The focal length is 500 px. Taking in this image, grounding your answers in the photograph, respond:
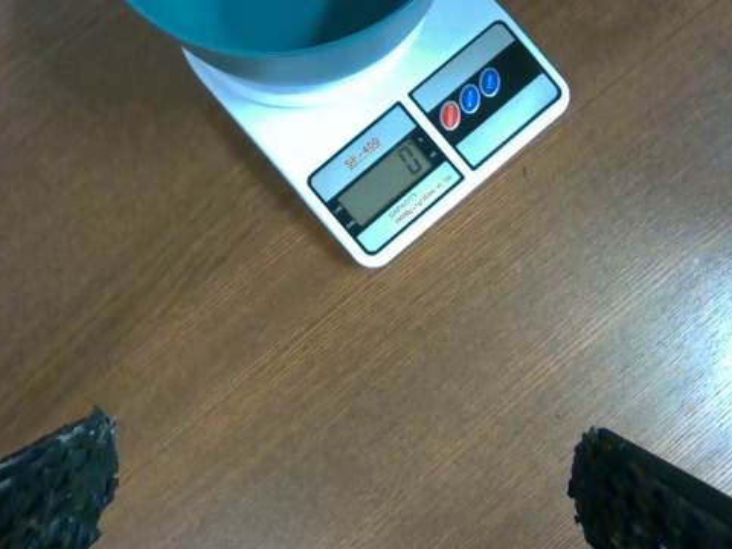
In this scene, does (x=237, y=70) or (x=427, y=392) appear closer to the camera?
(x=237, y=70)

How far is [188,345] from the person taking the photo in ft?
0.921

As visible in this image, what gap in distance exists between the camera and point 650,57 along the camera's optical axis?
0.294 meters

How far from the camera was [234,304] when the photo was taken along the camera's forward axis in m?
0.283

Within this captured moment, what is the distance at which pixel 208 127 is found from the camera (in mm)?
297

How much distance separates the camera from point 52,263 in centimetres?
28.9

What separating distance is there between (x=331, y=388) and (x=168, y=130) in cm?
18.3

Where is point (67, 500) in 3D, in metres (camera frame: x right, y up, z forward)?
(-0.048, -0.037, 0.078)

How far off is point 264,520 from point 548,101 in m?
0.279

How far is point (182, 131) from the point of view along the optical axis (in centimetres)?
29.7

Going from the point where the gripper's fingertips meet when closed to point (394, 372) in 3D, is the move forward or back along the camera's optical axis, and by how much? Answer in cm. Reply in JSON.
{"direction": "forward", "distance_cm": 18.1}

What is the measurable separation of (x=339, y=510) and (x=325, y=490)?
1.3cm

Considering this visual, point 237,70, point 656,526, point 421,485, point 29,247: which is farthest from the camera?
point 29,247

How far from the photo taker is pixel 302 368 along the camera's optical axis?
277 mm

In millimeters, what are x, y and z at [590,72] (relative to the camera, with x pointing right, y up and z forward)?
(133, 119, 294)

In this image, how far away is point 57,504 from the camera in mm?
75

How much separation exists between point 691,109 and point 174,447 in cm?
35.4

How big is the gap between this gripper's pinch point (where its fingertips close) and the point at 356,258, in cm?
17.9

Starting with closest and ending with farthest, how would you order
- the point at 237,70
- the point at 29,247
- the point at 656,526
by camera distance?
the point at 656,526, the point at 237,70, the point at 29,247

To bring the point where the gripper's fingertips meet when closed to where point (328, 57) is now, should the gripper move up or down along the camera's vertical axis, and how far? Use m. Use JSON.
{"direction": "up", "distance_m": 0.123}

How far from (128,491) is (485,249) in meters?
0.243

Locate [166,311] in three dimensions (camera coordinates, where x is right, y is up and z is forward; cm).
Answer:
(-11.5, -2.2, 28.3)

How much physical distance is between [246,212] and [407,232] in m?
0.096

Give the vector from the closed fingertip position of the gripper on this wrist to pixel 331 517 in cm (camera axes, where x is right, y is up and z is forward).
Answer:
(-1.5, -9.8, 17.2)

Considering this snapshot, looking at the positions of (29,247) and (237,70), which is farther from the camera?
(29,247)

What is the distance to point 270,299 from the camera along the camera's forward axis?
28.3cm

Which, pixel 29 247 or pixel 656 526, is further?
pixel 29 247
